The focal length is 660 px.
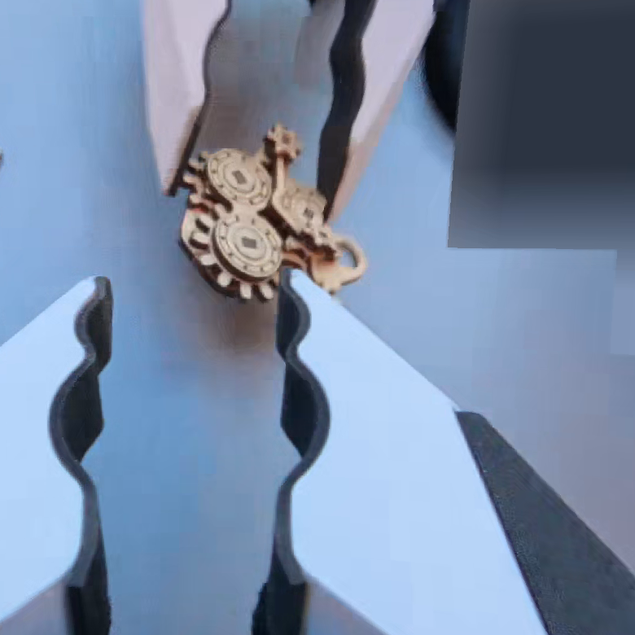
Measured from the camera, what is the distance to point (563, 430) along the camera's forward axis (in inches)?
9.22

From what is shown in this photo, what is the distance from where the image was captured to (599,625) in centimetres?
7.1

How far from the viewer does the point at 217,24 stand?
169mm

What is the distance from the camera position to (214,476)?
0.585 ft
